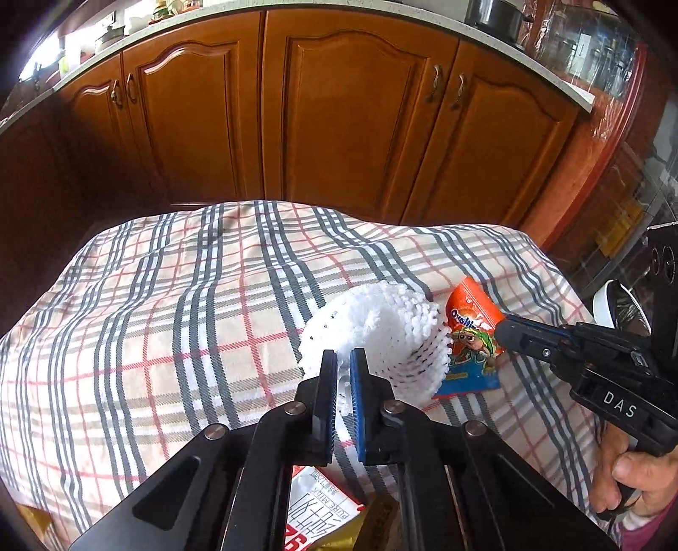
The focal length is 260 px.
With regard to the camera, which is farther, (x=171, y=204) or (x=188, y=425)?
(x=171, y=204)

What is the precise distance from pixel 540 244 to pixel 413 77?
0.690 m

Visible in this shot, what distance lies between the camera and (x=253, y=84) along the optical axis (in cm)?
47.1

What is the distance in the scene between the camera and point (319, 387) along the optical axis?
9.1 cm

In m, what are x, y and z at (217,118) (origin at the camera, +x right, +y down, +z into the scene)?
(-0.340, -0.464, 0.535)

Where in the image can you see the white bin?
(604, 299)

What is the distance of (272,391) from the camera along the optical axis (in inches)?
5.75

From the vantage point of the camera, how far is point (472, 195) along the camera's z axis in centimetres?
73.1

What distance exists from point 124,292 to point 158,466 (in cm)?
19.0

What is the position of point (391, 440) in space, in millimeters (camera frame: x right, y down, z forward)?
(14, 44, 68)

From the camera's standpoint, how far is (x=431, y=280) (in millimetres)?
209

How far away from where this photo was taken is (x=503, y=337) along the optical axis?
0.456ft

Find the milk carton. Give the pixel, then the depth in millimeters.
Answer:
(316, 515), 89 millimeters

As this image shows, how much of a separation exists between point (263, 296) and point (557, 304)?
0.292m

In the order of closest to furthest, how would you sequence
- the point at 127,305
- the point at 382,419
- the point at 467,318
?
the point at 382,419, the point at 467,318, the point at 127,305

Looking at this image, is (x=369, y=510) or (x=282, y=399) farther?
(x=282, y=399)

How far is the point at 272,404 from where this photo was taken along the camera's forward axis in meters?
0.142

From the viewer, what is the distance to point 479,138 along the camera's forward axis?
1.867 ft

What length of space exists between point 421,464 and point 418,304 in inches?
4.00
